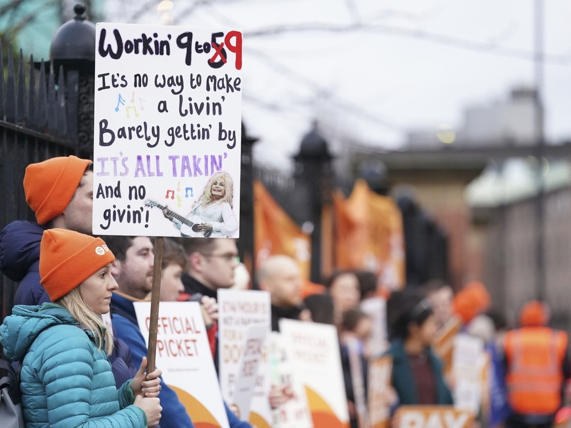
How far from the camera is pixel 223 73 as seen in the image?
8.44m

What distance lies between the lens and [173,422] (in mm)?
8566

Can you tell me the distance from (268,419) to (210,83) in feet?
13.2

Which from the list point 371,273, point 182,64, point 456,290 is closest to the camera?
point 182,64

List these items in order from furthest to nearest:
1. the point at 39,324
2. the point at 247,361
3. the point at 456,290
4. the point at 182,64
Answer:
the point at 456,290 > the point at 247,361 > the point at 182,64 > the point at 39,324

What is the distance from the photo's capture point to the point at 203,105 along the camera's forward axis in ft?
27.4

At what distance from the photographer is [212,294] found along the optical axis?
11.7 m

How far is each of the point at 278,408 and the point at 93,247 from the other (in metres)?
5.17

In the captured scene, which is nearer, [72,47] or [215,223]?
[215,223]

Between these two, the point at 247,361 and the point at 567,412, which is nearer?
the point at 247,361

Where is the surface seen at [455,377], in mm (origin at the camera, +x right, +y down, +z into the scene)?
(1914, 1845, 21362)

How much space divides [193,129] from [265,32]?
247 inches

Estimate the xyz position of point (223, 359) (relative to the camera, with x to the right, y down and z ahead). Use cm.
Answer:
(-36, 85, 1100)

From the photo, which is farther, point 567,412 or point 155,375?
point 567,412

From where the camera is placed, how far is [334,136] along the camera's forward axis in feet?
120

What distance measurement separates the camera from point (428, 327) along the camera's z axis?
645 inches

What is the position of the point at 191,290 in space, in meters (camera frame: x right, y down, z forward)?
(-0.58, 0.47, 11.63)

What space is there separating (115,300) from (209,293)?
7.65ft

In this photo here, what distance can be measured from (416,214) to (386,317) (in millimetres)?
17800

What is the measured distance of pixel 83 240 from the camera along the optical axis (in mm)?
7411

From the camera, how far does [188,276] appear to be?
1167 centimetres

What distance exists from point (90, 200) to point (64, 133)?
214 centimetres

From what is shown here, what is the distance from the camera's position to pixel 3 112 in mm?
9391
